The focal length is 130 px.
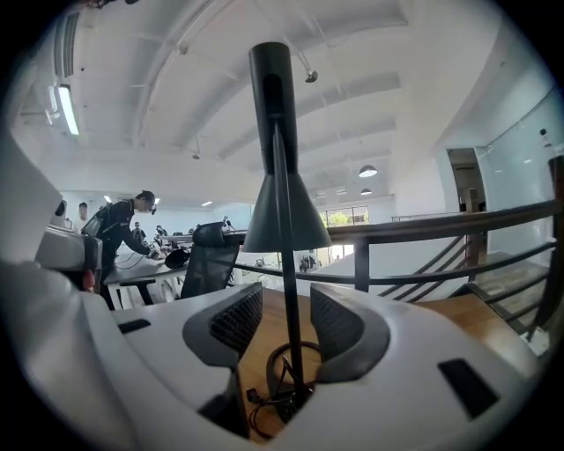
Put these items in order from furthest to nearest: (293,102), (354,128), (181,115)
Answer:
1. (354,128)
2. (181,115)
3. (293,102)

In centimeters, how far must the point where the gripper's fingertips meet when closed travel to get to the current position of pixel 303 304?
48.6

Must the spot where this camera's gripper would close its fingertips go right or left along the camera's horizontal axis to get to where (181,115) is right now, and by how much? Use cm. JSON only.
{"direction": "left", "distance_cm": 233.2}

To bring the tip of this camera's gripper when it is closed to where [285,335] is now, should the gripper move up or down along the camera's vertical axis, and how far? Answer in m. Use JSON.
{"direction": "down", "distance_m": 0.279}

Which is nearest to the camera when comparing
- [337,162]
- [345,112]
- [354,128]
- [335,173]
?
[345,112]

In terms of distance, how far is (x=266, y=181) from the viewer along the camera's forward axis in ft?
0.52

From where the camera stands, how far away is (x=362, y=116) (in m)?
2.69

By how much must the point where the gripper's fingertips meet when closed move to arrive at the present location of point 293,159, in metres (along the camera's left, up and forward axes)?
(-0.018, 0.132, 0.050)

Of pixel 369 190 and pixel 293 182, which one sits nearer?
pixel 293 182

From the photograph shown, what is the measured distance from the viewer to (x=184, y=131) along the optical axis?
2.58 m

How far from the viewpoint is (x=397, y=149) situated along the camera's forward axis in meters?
3.24

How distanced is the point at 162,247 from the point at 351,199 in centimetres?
723.1

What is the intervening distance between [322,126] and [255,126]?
6.257ft

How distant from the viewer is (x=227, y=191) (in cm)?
486.6

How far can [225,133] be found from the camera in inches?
127.74

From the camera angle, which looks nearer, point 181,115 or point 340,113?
point 181,115

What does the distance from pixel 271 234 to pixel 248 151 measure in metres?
4.92

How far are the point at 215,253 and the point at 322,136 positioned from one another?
178.28 inches

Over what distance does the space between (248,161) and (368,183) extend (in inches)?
218.50

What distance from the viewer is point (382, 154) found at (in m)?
4.04

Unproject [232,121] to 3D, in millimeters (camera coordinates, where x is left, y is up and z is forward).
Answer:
(1339, 2635, 2828)

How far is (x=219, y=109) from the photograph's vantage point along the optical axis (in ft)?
6.98

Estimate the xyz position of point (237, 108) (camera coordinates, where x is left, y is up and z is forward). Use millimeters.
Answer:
(1078, 2649, 2439)

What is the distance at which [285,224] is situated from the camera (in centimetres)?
13.7

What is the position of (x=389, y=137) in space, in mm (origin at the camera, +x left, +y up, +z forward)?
(-3440, 2786, 3241)

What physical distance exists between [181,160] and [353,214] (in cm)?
766.2

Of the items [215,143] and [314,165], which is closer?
[215,143]
